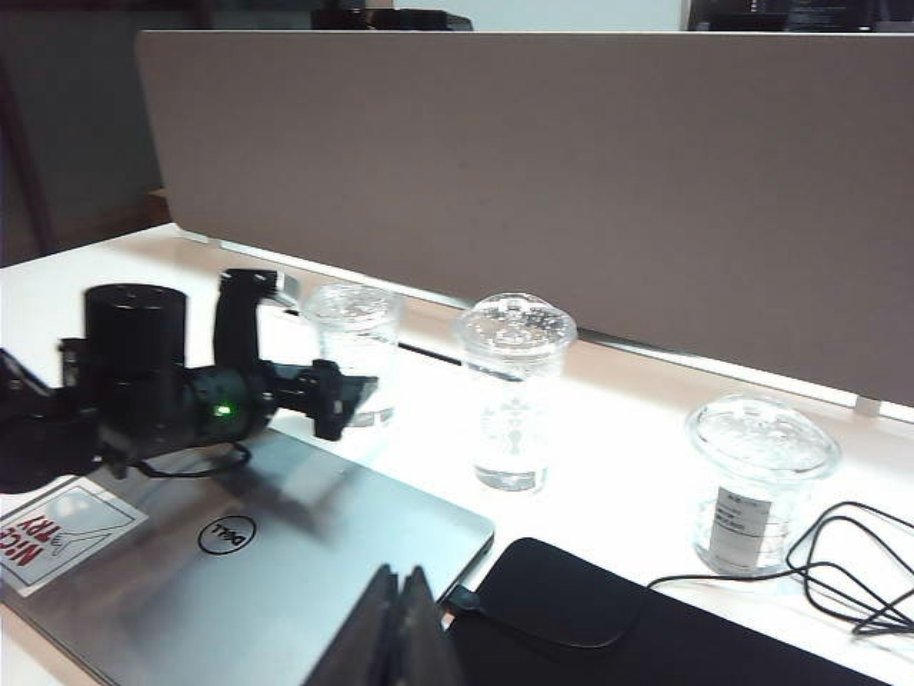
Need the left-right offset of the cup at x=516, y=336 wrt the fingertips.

4.0 cm to the right

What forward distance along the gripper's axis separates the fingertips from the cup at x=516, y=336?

35.4 cm

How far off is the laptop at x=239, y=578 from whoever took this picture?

44.2 cm

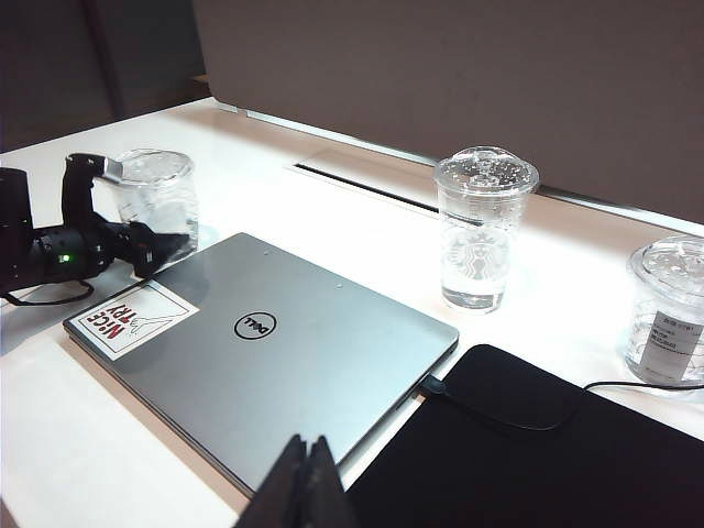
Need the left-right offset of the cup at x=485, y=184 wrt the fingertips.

11.5 cm to the right

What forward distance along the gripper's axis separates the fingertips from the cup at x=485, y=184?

35.8 cm

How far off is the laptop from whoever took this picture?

47.0 cm

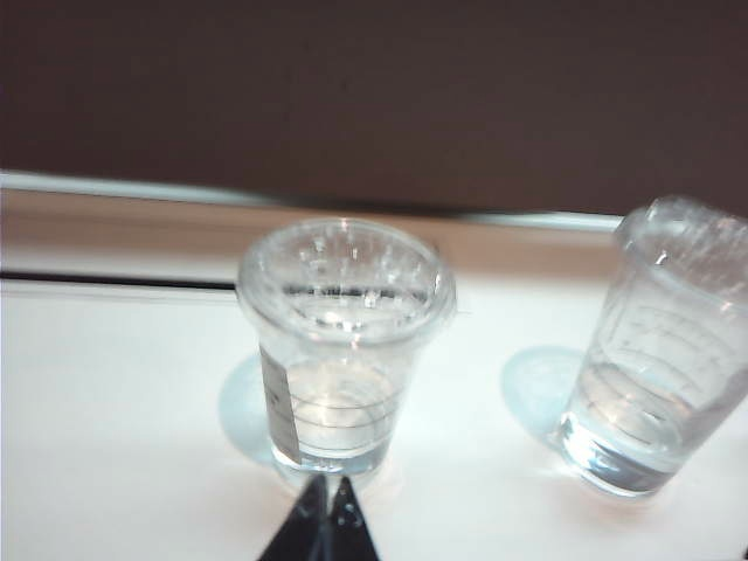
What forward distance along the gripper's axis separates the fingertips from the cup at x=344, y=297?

14.2 cm

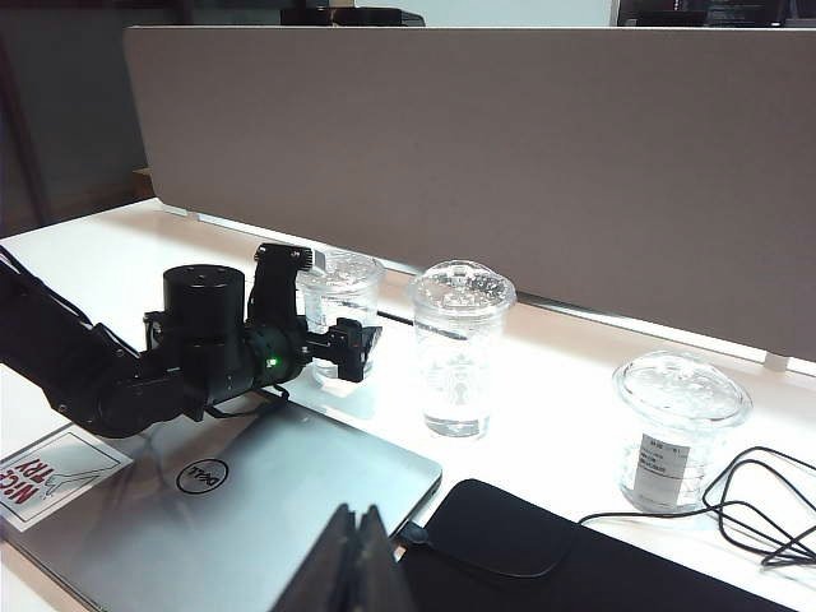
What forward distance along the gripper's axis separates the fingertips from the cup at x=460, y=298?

35.5 cm

